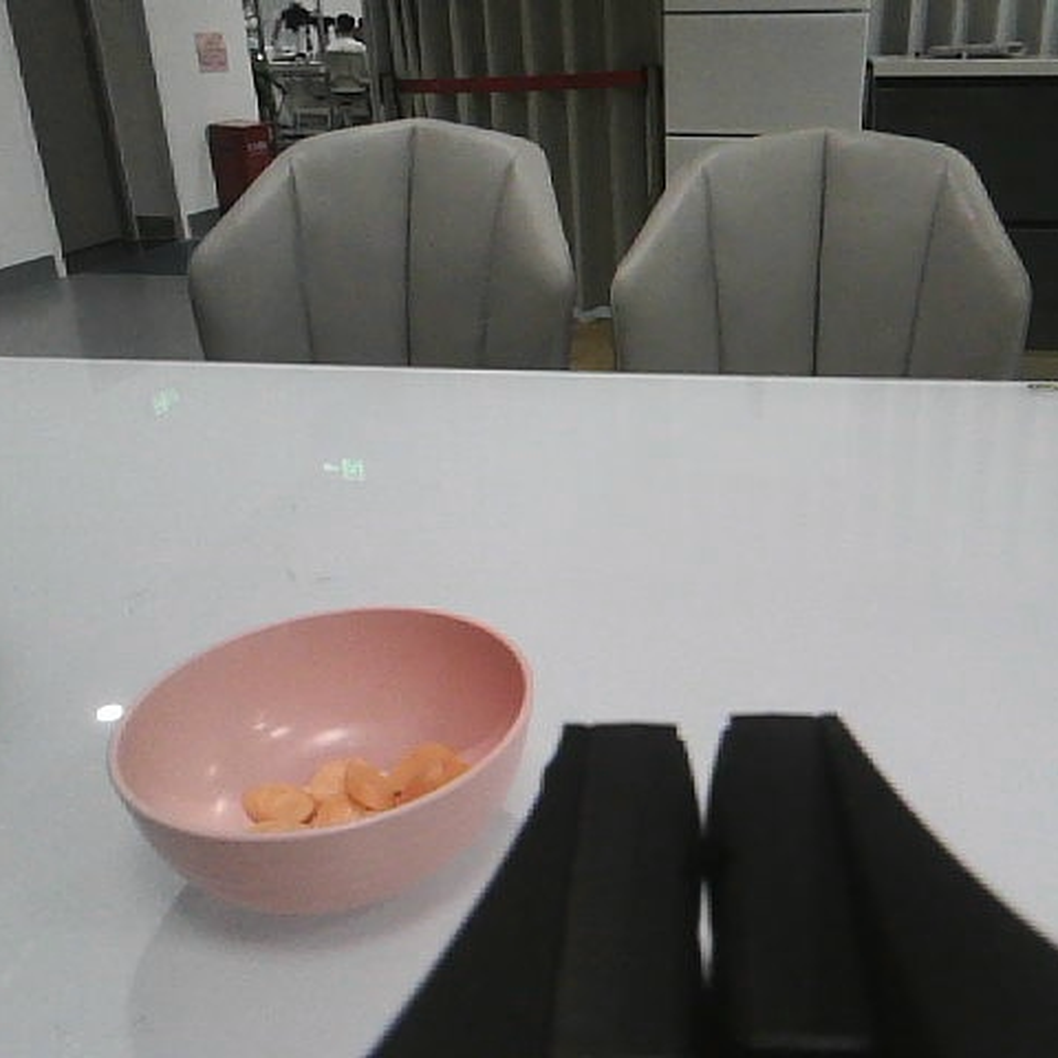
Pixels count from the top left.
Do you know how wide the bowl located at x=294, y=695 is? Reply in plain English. The bowl located at x=294, y=695: about 12.8 centimetres.
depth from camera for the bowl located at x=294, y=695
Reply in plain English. Roughly 40.6 centimetres.
